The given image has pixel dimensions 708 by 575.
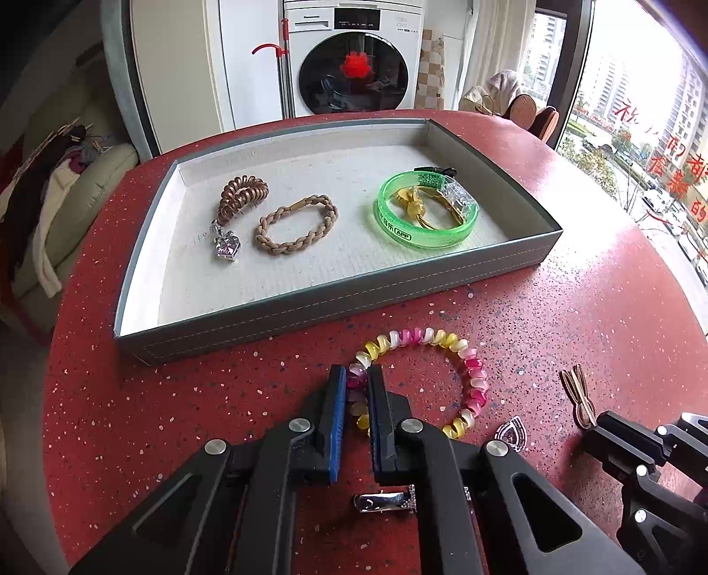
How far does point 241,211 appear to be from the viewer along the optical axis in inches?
7.80

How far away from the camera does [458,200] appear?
7.44 inches

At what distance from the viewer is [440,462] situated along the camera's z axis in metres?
0.062

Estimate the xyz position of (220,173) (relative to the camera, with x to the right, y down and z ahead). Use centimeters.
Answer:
(-14.3, -13.5, 23.7)

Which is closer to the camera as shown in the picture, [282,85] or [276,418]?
[276,418]

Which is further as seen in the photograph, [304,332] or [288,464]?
[304,332]

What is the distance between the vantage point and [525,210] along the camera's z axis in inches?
7.23

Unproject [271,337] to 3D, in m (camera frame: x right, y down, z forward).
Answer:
(-0.046, 0.019, 0.142)

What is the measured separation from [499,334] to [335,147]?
244mm

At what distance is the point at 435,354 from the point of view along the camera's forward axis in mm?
139

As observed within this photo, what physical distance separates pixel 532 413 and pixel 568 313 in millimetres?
88

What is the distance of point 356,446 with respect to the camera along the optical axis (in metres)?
0.112

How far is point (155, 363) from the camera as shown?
125mm

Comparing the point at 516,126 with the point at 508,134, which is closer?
the point at 508,134

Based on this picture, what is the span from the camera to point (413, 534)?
87mm

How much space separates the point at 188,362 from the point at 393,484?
0.411ft

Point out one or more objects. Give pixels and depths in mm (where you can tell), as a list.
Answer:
- pink-and-yellow coil bracelet [478,396]
- grey tray [336,310]: 138 mm

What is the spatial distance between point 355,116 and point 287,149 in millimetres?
181
